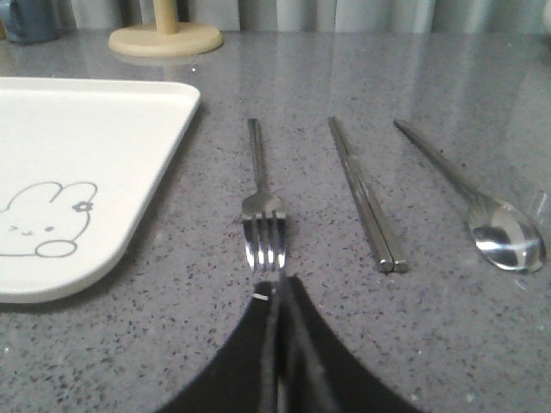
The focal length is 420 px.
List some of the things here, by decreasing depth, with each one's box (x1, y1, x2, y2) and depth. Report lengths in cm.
- round wooden stand: [108, 0, 223, 58], 55.3 cm
- white rectangular tray: [0, 77, 200, 303], 29.5 cm
- silver metal fork: [242, 119, 286, 271], 23.1 cm
- silver metal spoon: [394, 120, 546, 272], 22.2 cm
- metal chopstick: [328, 116, 408, 273], 21.4 cm

